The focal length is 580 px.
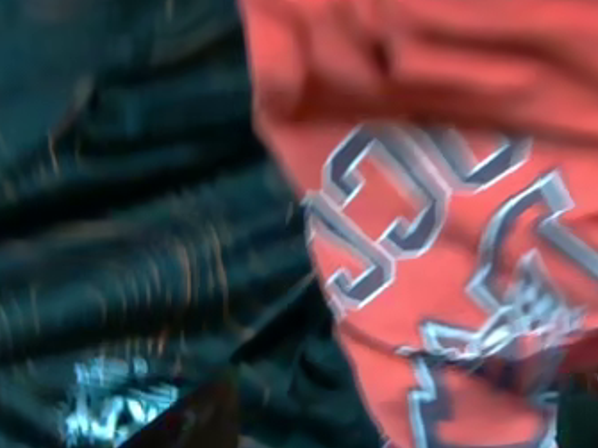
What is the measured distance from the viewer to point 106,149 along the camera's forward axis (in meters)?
0.292

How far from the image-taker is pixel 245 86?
265 mm

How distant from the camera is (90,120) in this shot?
0.292m

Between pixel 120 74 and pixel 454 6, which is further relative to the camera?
pixel 120 74

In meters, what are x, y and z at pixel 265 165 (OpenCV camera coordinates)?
(-0.014, -0.027, 0.269)

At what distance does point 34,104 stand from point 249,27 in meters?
0.115

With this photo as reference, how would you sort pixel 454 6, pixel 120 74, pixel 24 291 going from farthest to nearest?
pixel 24 291 → pixel 120 74 → pixel 454 6

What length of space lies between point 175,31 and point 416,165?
12.5 cm

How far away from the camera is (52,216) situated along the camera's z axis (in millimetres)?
309

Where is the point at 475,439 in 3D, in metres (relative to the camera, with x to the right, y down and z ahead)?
(0.078, 0.095, 0.248)

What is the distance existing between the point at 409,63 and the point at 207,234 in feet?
0.405

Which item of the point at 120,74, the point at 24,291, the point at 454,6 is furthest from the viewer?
the point at 24,291

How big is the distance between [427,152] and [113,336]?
184 millimetres

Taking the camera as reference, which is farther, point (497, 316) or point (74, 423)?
point (74, 423)

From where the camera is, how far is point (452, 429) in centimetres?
25.2

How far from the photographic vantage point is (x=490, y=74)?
0.231 meters

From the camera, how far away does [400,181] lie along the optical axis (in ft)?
0.808

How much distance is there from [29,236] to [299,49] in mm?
168

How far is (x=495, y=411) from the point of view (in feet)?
0.806

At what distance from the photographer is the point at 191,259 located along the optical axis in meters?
0.290

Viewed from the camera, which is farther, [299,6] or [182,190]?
[182,190]

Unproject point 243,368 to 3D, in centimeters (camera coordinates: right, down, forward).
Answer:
(-2.5, 7.1, 29.4)

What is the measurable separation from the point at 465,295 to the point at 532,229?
0.041 metres
